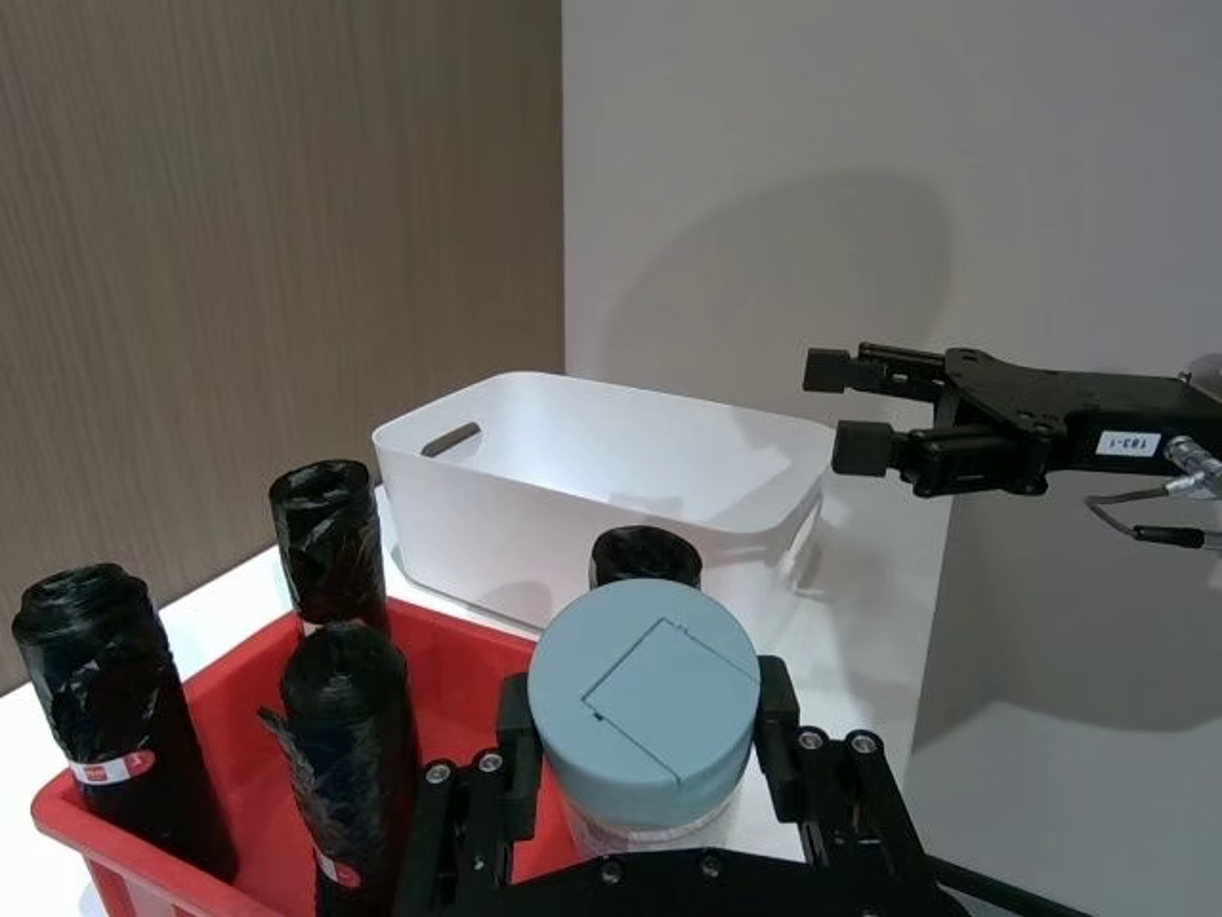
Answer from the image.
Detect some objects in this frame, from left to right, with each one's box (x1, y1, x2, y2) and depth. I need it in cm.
- black plastic bag roll: [11, 564, 237, 881], 26.1 cm
- red plastic basket: [32, 600, 579, 917], 40.9 cm
- black plastic bag roll: [260, 623, 420, 917], 21.8 cm
- black plastic bag roll: [269, 460, 388, 634], 33.5 cm
- white plastic bin: [372, 373, 834, 627], 46.7 cm
- black plastic bag roll: [590, 525, 703, 588], 29.8 cm

